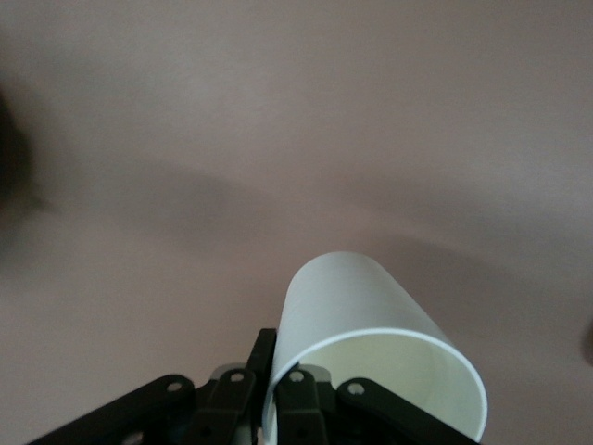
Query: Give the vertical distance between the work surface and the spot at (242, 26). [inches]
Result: 0.0
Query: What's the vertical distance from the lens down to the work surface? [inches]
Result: 13.1
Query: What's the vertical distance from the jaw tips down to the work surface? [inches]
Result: 7.5
